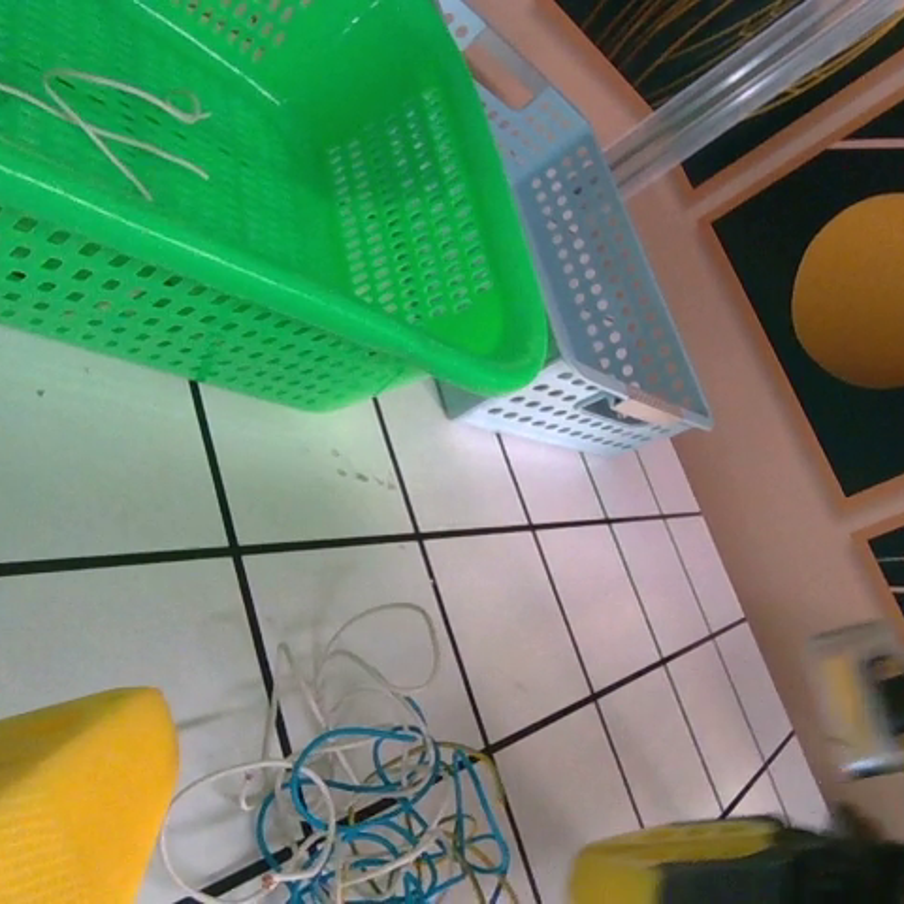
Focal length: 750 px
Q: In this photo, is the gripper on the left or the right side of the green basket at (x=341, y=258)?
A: right
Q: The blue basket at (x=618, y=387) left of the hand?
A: No.
